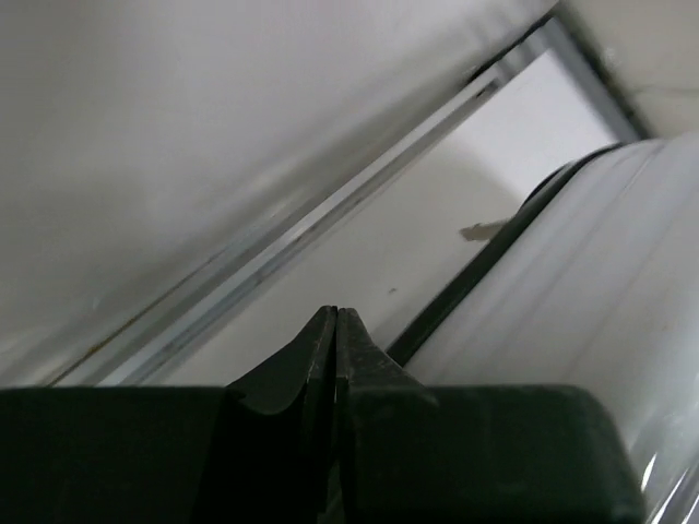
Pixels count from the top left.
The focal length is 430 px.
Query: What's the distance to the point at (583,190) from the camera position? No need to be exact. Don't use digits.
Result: one hundred eighty-five millimetres
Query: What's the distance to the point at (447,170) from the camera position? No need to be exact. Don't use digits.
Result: three hundred fifty-seven millimetres
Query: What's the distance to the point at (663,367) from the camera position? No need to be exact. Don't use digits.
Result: one hundred twenty-eight millimetres
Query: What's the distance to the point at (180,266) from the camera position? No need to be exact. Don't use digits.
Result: three hundred one millimetres
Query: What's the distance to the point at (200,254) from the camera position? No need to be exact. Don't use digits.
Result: three hundred five millimetres
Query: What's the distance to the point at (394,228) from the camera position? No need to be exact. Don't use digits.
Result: three hundred forty millimetres
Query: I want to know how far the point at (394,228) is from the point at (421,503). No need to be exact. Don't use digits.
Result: three hundred sixteen millimetres
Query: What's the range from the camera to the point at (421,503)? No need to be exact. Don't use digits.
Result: twenty-nine millimetres
